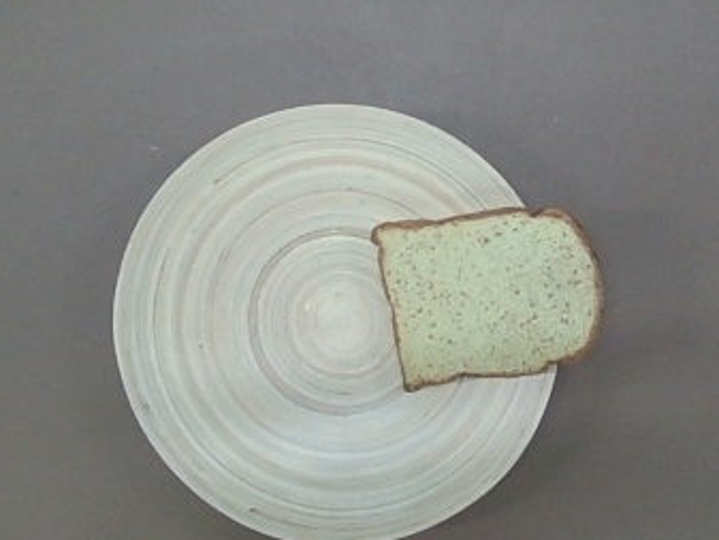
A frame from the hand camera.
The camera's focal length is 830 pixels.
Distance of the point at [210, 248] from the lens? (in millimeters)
Roughly 574 mm
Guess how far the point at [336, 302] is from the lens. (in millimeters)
Roughly 583 mm
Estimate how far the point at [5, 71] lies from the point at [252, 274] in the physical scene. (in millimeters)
Roughly 221 mm
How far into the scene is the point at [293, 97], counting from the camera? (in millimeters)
Roughly 577 mm
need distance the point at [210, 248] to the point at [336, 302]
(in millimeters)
Roughly 93 mm
